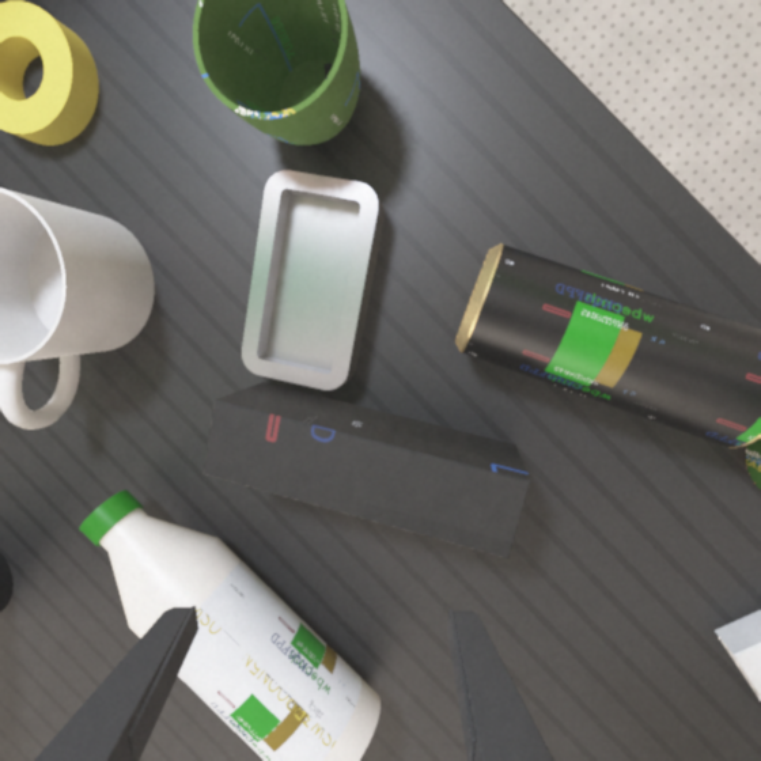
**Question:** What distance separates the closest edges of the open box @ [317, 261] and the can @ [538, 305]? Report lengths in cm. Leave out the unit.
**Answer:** 5

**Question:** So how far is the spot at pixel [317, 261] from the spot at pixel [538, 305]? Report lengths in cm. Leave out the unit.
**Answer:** 12

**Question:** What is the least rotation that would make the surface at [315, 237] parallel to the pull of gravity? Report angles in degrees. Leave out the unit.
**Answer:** 90

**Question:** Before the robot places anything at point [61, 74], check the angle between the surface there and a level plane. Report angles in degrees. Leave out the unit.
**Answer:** 0

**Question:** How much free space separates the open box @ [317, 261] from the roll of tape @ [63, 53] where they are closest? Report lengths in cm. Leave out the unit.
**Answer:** 12

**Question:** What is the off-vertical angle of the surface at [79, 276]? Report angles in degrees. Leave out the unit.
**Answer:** 1

